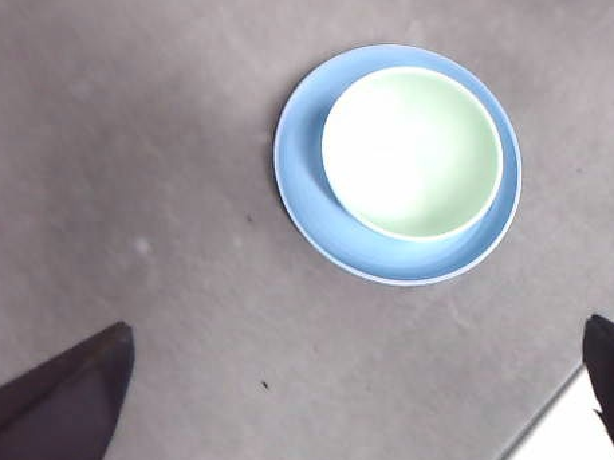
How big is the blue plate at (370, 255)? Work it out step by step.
True size ≈ 20.4 cm
Edges: (308, 75), (487, 254)
Size in pixels = √((487 − 308)² + (254 − 75)²) = 253 px
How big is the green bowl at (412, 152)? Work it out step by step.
True size ≈ 13.6 cm
Edges: (322, 154), (502, 154)
Size in pixels = 502 − 322 = 180 px
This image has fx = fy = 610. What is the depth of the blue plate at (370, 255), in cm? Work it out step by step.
Distance from the camera = focal length × true size ÷ size in pixels = 610 × 20.4 ÷ 253 = 49.2 cm
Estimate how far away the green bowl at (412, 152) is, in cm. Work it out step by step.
Distance from the camera = focal length × true size ÷ size in pixels = 610 × 13.6 ÷ 180 = 46.1 cm
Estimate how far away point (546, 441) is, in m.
0.46
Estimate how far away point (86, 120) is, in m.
0.48
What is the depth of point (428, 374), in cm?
45.9
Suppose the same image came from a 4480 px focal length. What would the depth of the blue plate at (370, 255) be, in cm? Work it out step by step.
Distance from the camera = focal length × true size ÷ size in pixels = 4480 × 20.4 ÷ 253 = 361.2 cm
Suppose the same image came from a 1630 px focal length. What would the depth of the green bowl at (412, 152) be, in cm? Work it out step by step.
Distance from the camera = focal length × true size ÷ size in pixels = 1630 × 13.6 ÷ 180 = 123.2 cm
